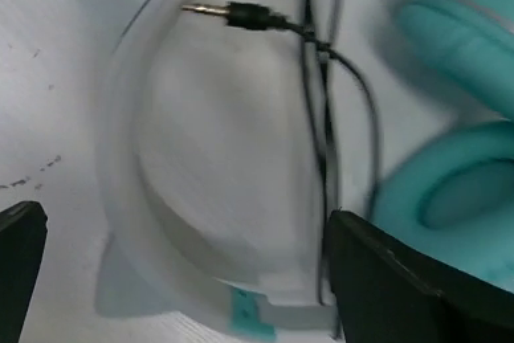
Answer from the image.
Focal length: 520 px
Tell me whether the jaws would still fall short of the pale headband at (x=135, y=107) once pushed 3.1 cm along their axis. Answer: yes
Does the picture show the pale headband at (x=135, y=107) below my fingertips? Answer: no
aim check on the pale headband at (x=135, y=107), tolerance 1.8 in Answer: yes
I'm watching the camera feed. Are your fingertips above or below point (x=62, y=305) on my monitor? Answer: above
